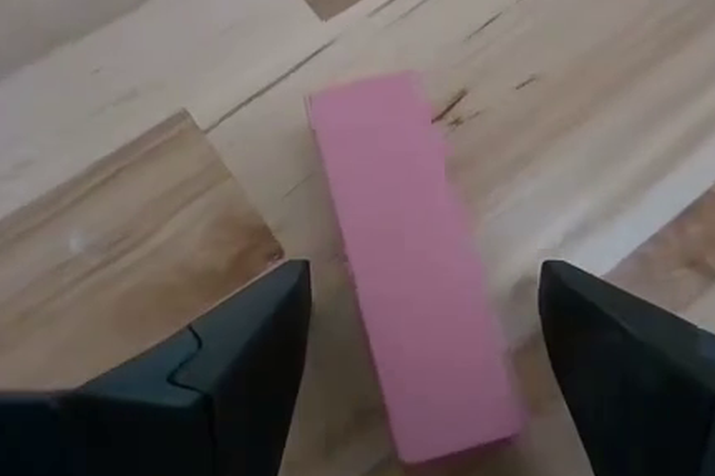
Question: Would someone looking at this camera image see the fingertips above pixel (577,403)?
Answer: yes

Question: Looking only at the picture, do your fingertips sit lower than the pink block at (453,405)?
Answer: no

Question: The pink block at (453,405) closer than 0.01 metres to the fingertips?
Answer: no

